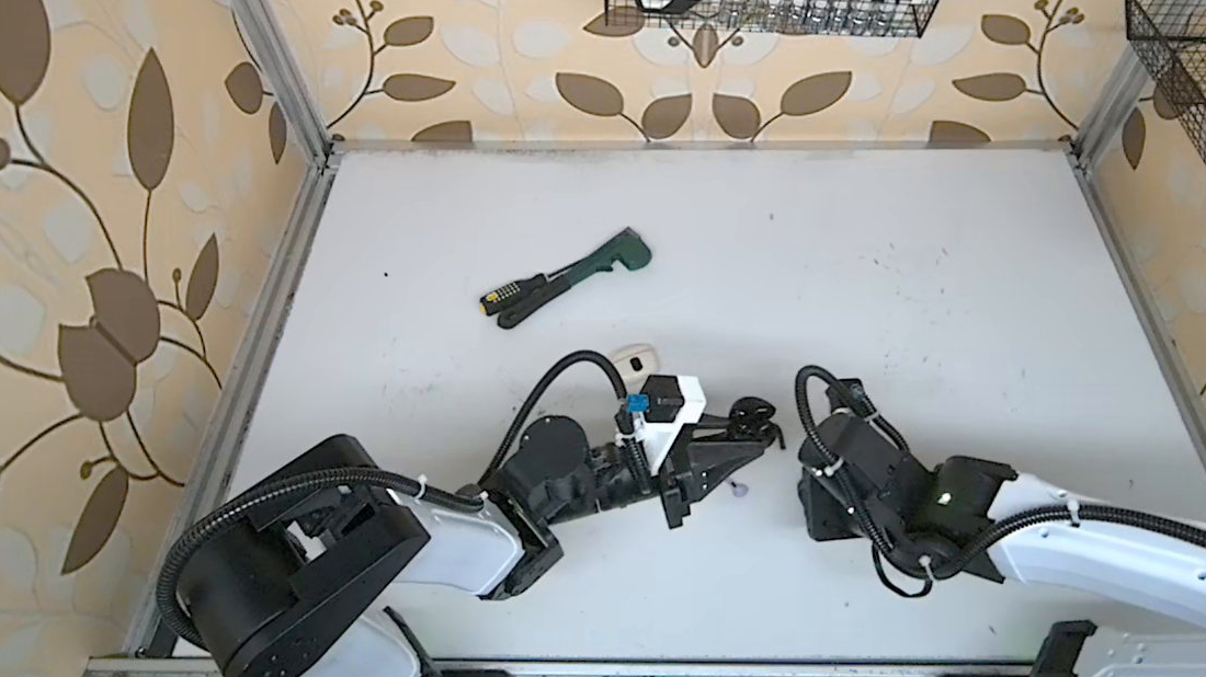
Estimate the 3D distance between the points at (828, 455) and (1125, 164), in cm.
82.7
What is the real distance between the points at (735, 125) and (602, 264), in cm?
32.6
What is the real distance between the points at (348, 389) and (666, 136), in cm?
58.6
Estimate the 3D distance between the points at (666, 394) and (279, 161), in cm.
78.9
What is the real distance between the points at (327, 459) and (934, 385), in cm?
73.3
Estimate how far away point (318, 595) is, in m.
0.444
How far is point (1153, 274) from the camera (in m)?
1.134
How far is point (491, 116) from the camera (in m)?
1.221
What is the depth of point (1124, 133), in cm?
119.5
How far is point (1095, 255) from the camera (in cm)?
110.5
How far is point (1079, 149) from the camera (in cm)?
124.0
